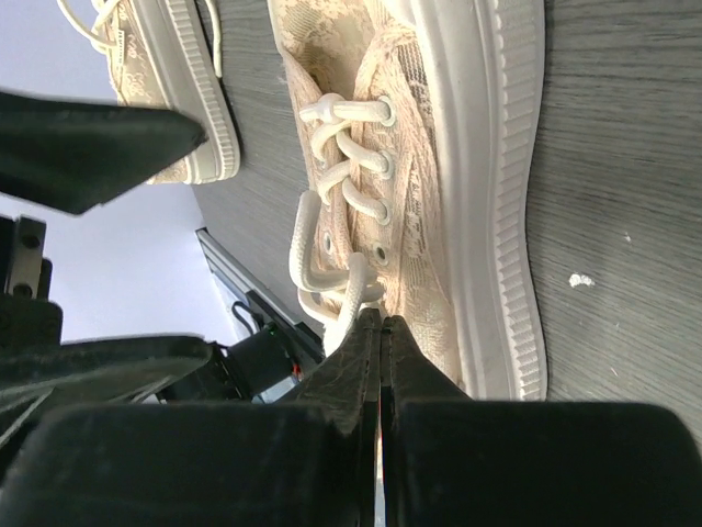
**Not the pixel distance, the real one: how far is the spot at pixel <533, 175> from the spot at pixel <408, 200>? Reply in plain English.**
Taking depth into account, the spot at pixel <533, 175> and the spot at pixel <408, 200> are 5.2 centimeters apart.

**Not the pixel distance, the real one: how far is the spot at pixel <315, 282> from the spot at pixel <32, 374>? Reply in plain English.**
Taking depth into account, the spot at pixel <315, 282> and the spot at pixel <32, 374> are 8.6 centimeters apart.

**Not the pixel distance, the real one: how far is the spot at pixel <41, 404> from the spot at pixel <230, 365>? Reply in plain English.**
Taking depth into account, the spot at pixel <41, 404> and the spot at pixel <230, 365> are 40.0 centimeters apart.

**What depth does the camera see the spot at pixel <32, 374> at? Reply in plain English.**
The range from the camera to the spot at pixel <32, 374> is 11.3 centimeters.

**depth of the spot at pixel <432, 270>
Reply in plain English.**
The depth of the spot at pixel <432, 270> is 14.9 centimeters.

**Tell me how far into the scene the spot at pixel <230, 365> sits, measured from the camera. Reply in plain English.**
The spot at pixel <230, 365> sits 51.5 centimeters from the camera.

